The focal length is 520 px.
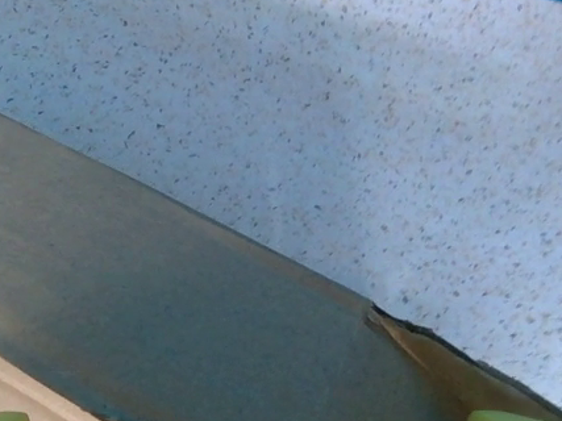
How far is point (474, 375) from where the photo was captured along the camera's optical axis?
0.100 m

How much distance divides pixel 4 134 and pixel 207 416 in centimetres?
8.1

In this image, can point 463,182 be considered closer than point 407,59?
Yes

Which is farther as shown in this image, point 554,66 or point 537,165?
point 554,66

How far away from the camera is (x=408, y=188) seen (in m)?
0.310

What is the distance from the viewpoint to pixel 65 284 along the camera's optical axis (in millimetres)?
93

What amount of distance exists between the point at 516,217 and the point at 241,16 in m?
0.211

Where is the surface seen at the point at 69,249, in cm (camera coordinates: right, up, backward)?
(-4.2, -0.8, -9.8)

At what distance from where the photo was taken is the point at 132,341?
0.088 m

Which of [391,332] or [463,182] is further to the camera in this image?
[463,182]

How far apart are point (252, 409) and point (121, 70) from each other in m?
0.295

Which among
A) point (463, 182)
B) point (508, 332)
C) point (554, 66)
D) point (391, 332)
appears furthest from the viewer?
point (554, 66)

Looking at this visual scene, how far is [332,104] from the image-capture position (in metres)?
0.326

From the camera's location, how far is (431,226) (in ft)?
0.992

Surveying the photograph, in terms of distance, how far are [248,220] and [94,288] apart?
210 millimetres

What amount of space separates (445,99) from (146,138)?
0.185m

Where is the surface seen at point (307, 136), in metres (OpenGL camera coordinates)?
(0.015, 0.045, -0.319)

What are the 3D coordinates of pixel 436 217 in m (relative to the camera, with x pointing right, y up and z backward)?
(0.089, -0.005, -0.304)

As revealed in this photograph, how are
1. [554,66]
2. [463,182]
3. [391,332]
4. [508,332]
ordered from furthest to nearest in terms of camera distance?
[554,66] > [463,182] > [508,332] > [391,332]

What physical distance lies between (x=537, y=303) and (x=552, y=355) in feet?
0.094

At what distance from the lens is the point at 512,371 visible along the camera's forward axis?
0.278m

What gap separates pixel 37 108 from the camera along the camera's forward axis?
12.74 inches

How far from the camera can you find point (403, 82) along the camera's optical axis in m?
0.331
